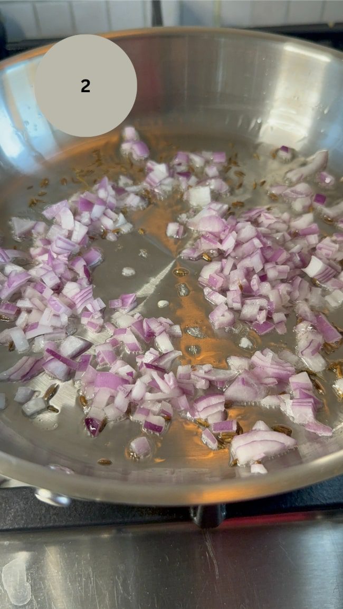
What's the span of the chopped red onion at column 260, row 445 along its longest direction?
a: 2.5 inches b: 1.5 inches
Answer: b
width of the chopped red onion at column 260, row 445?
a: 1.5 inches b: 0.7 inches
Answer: b
